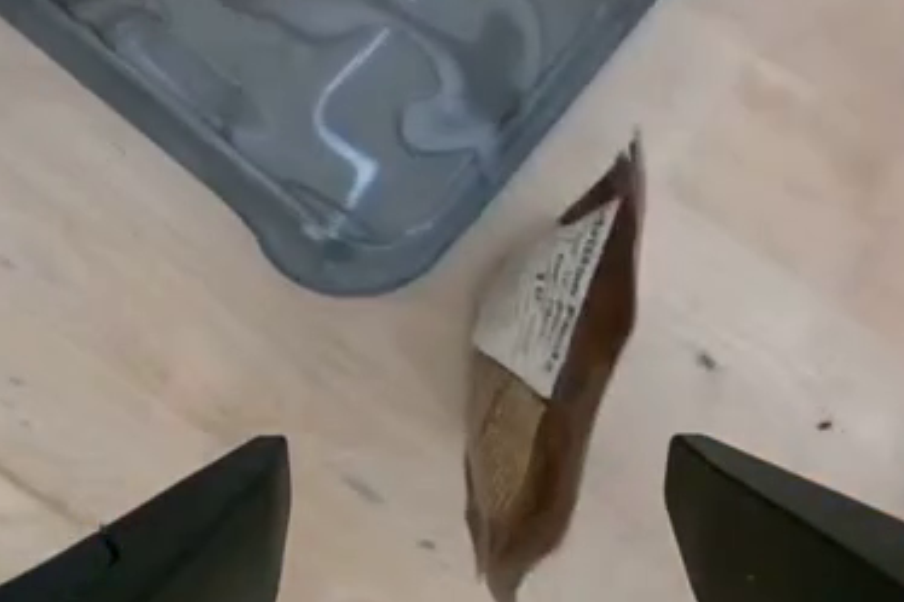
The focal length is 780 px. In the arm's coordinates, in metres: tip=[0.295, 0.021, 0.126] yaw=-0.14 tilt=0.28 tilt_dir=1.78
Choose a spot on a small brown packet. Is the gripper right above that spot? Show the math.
Small brown packet: at (547, 385)
Where the gripper would land: (477, 394)
Offset right in the image ≈ 0.012 m
Offset up in the image ≈ 0.007 m
Image right, in the arm's axes = (cos(yaw), sin(yaw)) = (cos(-0.14), sin(-0.14)) = (0.990, -0.140)
Image up, in the arm's axes = (-sin(yaw), cos(yaw)) = (0.140, 0.990)
Move = offset right × image right + offset up × image up = 0.012 × (0.990, -0.140) + 0.007 × (0.140, 0.990) = (0.013, 0.005) m
Goal = tip + move = (0.295, 0.021) + (0.013, 0.005) = (0.308, 0.026) m
Length of the move = √(0.013² + 0.005²) = 0.014 m
Lined up (within 0.02 m)? 0.014 < 0.02, so yes
